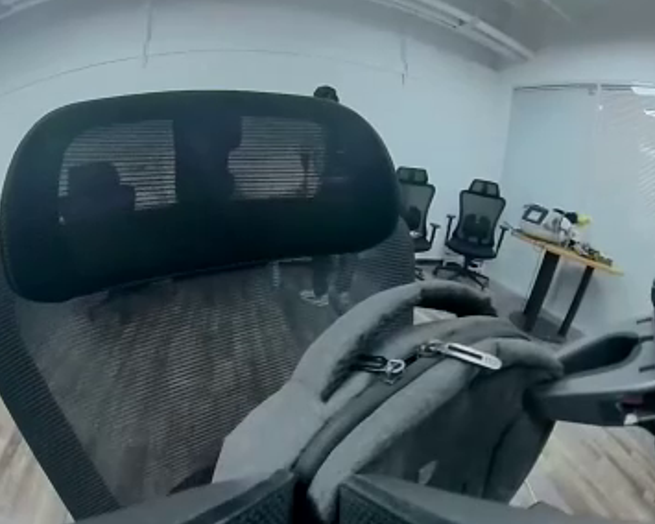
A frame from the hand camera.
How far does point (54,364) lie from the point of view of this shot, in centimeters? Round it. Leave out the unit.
18
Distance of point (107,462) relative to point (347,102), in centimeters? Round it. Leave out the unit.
312
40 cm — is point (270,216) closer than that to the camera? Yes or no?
yes
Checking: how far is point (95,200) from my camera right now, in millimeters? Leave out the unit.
178
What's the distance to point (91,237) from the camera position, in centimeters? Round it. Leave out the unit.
18
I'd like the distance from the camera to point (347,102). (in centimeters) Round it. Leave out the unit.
271
